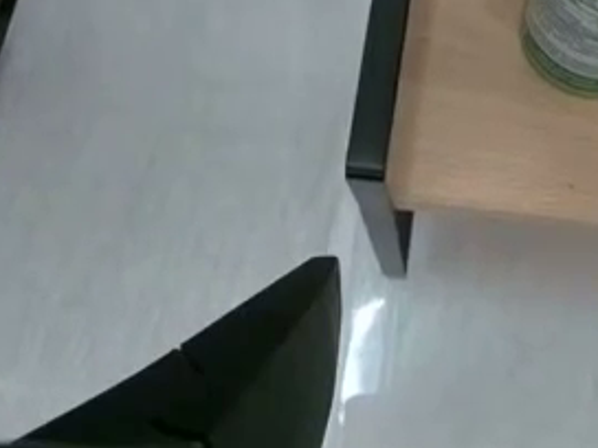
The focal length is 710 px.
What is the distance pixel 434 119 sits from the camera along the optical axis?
220 millimetres

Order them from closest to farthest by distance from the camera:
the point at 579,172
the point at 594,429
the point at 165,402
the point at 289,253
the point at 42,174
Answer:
the point at 165,402
the point at 579,172
the point at 594,429
the point at 289,253
the point at 42,174

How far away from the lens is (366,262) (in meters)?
0.366

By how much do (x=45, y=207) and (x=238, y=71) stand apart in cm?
12.3

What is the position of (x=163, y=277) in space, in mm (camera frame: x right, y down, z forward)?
(-65, 27, 386)

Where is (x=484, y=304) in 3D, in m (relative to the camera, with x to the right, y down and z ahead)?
(0.093, 0.040, 0.349)

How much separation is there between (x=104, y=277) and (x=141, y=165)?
0.199ft

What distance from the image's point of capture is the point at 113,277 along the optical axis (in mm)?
391

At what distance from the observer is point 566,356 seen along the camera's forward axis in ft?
1.101

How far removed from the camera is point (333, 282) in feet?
0.335

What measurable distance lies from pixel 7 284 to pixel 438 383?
0.735 feet

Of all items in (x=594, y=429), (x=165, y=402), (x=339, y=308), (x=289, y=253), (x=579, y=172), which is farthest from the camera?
(x=289, y=253)

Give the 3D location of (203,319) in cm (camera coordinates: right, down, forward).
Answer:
(-4.5, 4.7, 37.7)

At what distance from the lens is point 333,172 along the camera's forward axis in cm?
38.0

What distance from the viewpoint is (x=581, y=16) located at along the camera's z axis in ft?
0.560

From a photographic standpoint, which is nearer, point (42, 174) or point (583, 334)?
point (583, 334)

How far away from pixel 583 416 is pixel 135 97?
28.8 centimetres

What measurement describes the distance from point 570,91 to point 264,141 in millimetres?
208

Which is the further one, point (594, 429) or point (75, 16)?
point (75, 16)

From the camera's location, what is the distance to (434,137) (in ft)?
0.718

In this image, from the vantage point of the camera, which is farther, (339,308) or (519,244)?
(519,244)

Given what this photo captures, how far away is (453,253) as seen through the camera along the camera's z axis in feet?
1.175

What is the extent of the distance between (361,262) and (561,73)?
182 mm
